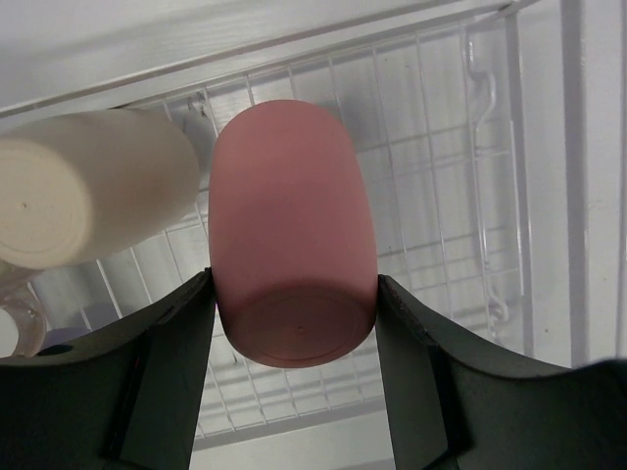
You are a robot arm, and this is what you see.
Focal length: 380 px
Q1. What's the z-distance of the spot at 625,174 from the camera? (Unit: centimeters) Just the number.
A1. 30.0

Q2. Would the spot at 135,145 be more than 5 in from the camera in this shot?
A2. Yep

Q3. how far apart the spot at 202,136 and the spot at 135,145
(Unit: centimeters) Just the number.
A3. 10.8

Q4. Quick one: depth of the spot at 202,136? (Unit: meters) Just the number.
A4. 0.285

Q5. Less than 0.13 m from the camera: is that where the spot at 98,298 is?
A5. Nope

